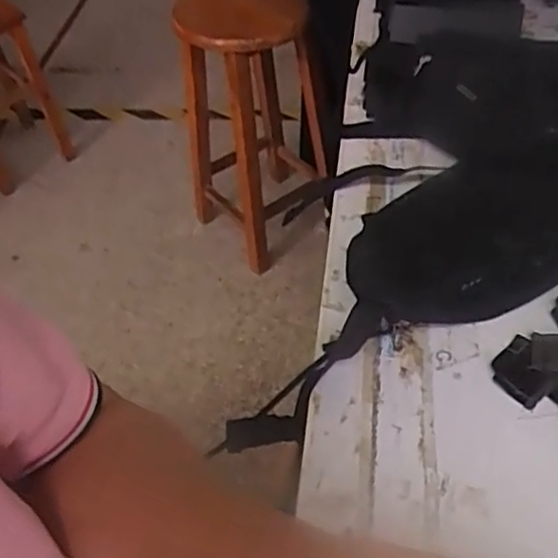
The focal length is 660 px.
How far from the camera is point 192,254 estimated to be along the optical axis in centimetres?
185.1

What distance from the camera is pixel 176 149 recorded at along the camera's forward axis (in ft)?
7.09

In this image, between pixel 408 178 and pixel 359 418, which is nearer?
pixel 359 418

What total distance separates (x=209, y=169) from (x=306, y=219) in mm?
288

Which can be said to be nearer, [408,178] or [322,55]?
[408,178]

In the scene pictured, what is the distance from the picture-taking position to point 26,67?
7.272 ft

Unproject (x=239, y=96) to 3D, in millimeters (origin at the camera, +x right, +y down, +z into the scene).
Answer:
(-84, -392, 1424)

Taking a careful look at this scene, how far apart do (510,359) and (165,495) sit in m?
0.34

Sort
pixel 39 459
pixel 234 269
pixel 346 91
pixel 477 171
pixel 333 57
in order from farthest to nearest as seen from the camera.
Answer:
pixel 234 269, pixel 333 57, pixel 346 91, pixel 477 171, pixel 39 459

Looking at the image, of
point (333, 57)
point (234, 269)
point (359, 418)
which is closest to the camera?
point (359, 418)

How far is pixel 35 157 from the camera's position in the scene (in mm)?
2229

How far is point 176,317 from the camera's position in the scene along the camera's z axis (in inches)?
65.27

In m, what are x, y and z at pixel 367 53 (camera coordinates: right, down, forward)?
(0.112, -0.283, 0.829)

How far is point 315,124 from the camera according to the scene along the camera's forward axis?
1580mm

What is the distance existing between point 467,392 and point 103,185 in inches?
72.28

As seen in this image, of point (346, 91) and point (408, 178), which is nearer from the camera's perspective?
point (408, 178)

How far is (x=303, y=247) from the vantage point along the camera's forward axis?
1.71 m

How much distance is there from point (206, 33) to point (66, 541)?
1227mm

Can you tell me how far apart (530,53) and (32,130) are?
1885 mm

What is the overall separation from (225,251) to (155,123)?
2.217 ft

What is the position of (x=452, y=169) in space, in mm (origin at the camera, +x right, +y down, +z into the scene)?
(175, -111, 661)

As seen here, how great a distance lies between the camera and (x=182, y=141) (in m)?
2.18

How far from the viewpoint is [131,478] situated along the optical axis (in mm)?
274
